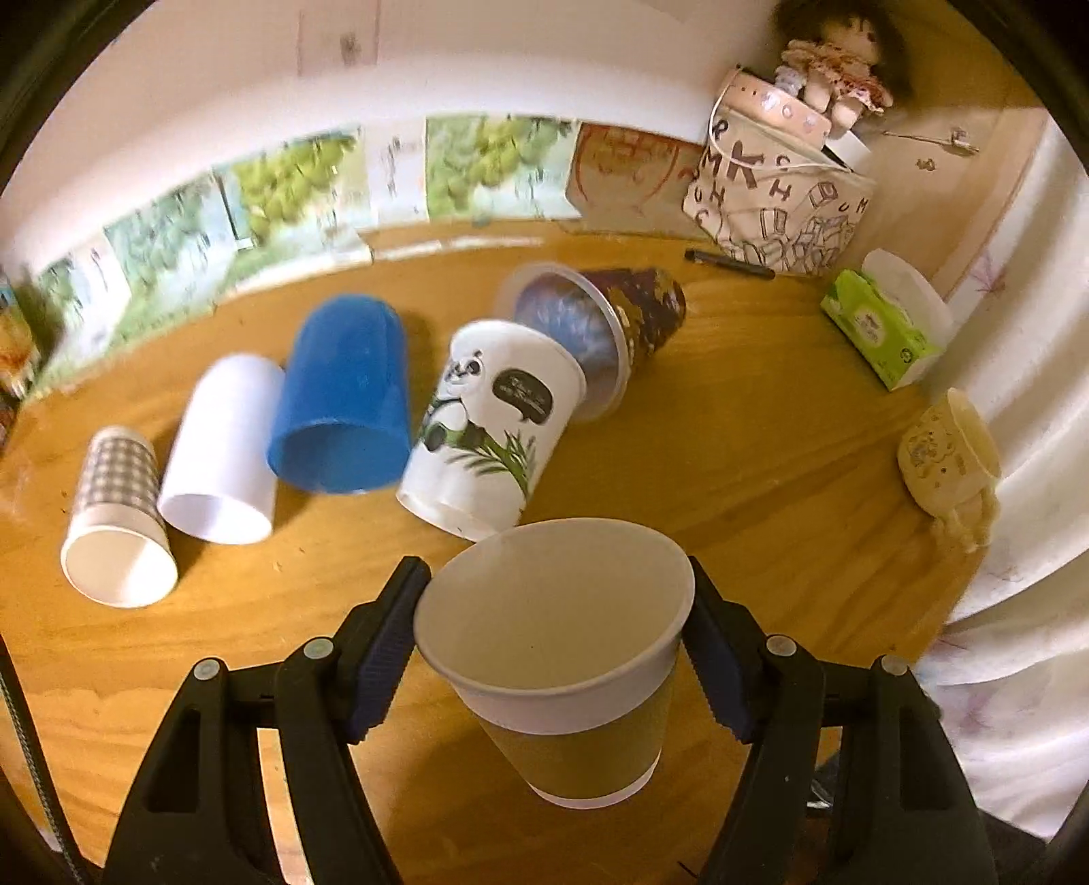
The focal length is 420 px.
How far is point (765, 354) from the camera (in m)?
0.319
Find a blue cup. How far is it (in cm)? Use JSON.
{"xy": [342, 438], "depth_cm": 18.0}
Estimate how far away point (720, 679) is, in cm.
7.4
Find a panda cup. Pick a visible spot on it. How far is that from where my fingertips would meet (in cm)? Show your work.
Where the fingertips would meet: pixel (545, 563), depth ≈ 13.1 cm
Panda cup: pixel (508, 391), depth ≈ 17.3 cm
Ahead = object depth - fingertip depth = 17.3 - 13.1 = 4.2 cm
Right of the fingertips ≈ -1.5 cm
Down from the fingertips ≈ -6.1 cm
Total distance = sqrt(ahead^2 + right^2 + down^2) = sqrt(4.2^2 + (-1.5)^2 + (-6.1)^2) = 7.6 cm
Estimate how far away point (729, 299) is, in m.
0.355
